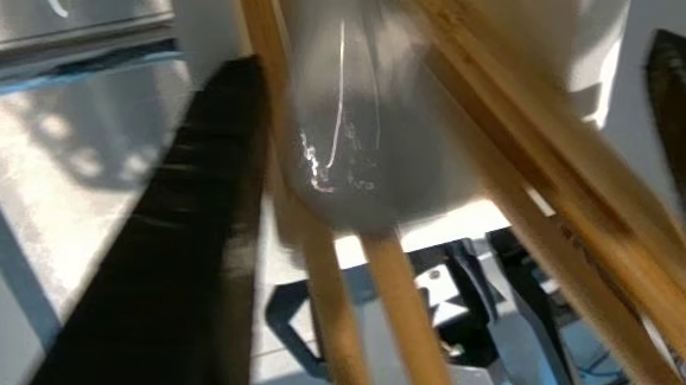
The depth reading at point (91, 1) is 28.4 inches.
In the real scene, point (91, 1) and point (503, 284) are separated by 19.6 inches, point to point.
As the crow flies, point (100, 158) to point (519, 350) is 19.7 inches.
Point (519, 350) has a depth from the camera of 33.8 inches.
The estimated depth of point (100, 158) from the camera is 33.4 inches.
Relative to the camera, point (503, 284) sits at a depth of 32.0 inches.
